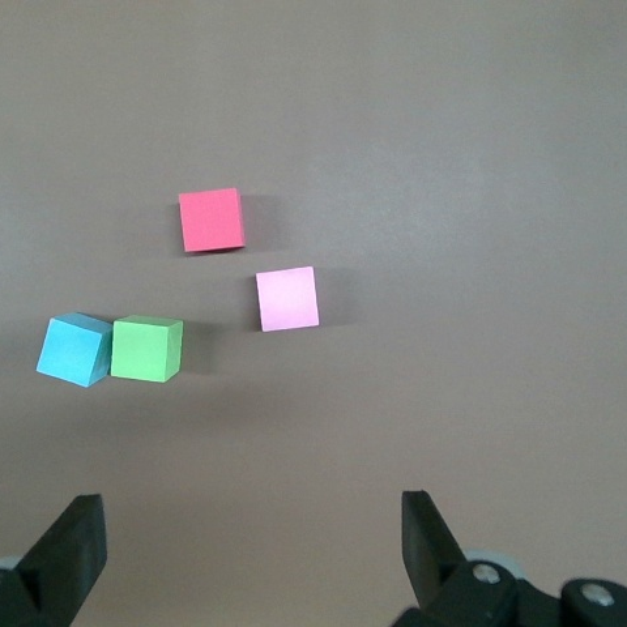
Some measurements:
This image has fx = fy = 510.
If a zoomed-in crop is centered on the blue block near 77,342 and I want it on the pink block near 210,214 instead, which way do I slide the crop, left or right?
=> Right.
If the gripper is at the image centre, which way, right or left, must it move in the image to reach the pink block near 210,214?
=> Left.
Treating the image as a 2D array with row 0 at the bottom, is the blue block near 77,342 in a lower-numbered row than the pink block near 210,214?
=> Yes.
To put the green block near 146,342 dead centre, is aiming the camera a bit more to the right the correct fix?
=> No.
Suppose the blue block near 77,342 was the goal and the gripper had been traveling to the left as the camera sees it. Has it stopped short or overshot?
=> Stopped short.
